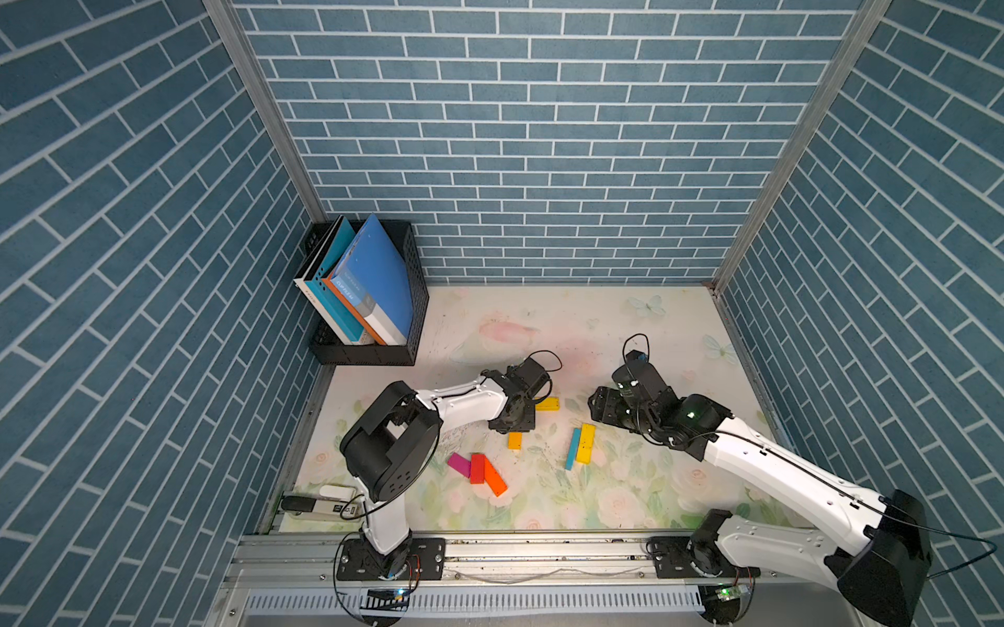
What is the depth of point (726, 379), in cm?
103.5
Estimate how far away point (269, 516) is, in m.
0.845
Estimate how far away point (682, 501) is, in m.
0.831
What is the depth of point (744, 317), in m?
1.159
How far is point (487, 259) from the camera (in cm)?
120.6
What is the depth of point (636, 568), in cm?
75.0
